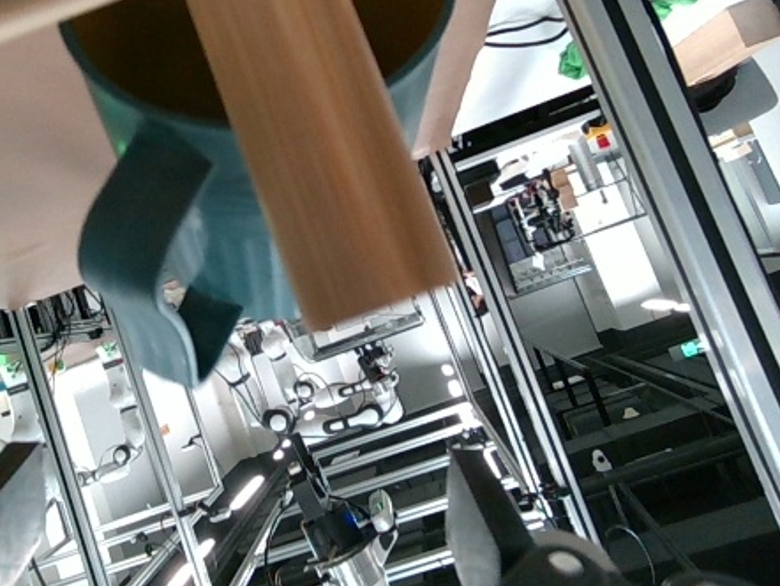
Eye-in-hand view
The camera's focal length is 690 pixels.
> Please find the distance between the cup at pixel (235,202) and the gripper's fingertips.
2.8in
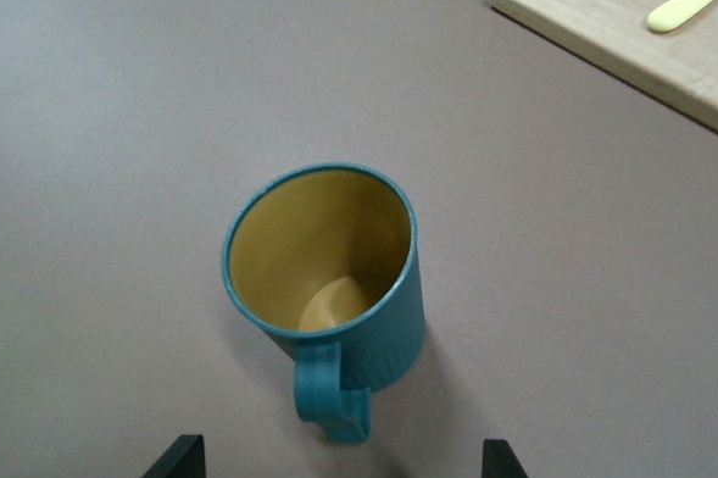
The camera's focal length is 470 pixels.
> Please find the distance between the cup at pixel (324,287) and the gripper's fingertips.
5.1in
